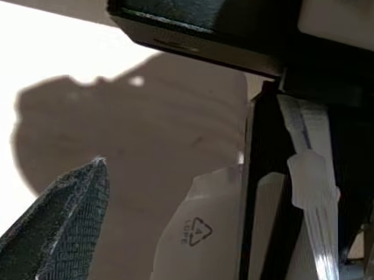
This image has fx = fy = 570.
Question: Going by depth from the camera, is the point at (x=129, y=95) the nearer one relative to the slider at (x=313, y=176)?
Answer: no

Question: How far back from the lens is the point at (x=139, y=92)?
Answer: Roughly 33.7 cm from the viewpoint.

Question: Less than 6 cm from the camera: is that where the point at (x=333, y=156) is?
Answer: no

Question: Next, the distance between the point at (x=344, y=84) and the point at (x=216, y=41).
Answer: Around 3.3 cm.

